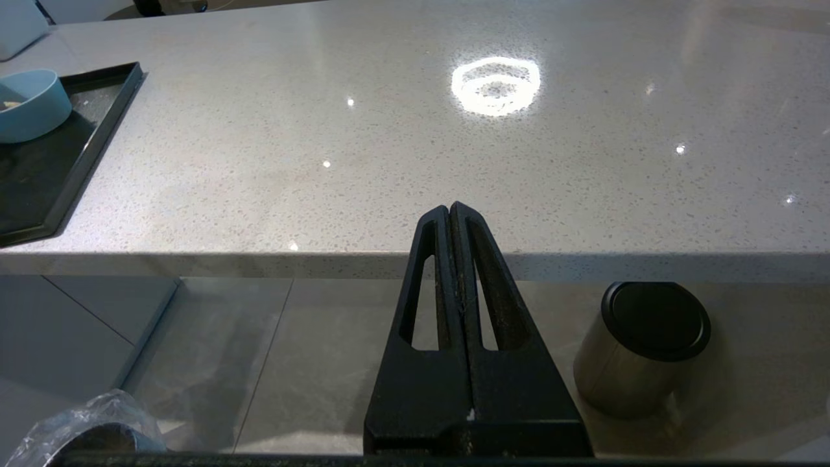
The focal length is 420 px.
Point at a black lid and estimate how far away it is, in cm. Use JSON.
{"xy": [655, 318], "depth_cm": 82.7}
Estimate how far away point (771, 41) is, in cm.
48.8
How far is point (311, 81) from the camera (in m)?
0.548
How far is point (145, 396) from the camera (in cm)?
113.8
